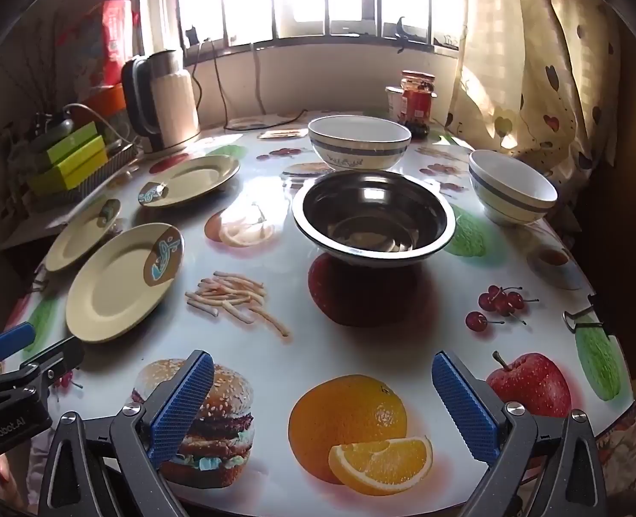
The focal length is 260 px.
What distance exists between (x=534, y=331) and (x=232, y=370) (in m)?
0.22

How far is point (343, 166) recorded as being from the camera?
250 millimetres

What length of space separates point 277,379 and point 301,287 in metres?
0.07

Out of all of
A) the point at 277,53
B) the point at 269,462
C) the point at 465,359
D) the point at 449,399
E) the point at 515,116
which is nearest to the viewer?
the point at 449,399

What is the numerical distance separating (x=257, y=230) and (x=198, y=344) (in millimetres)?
123

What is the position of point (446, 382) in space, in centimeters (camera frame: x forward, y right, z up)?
(8.8, 5.1, -4.9)

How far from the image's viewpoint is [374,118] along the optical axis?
0.964 feet

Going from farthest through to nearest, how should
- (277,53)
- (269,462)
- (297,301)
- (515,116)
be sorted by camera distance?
(277,53), (515,116), (297,301), (269,462)

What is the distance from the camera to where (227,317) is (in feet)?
0.58

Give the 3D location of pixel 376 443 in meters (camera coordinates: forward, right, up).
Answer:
(0.111, 0.030, -0.096)

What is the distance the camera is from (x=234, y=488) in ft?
0.30

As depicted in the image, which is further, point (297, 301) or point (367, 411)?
point (297, 301)

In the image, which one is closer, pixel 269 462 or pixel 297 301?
pixel 269 462

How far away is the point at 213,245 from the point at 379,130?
0.23 meters

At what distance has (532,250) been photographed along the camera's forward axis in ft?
0.70

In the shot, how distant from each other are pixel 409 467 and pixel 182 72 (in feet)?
2.22

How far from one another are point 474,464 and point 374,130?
13.15 inches

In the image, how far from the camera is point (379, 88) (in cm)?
60.1

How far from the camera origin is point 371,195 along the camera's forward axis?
9.56 inches

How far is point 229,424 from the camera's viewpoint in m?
0.12

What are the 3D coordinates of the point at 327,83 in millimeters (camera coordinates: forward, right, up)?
(606, 23, 478)

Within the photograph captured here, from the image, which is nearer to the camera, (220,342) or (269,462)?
(269,462)

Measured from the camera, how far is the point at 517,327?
6.02 inches
